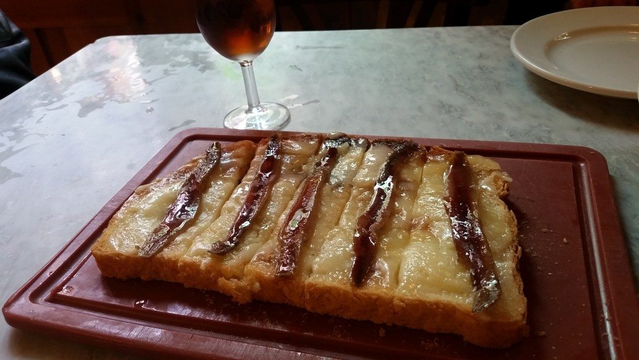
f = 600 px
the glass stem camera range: 52.8 cm
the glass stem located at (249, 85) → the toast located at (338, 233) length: 21.0 cm
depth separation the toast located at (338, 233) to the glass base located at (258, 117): 16.9 cm
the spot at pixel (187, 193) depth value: 40.7 cm
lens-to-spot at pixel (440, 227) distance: 36.4 cm
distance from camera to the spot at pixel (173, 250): 37.2 cm
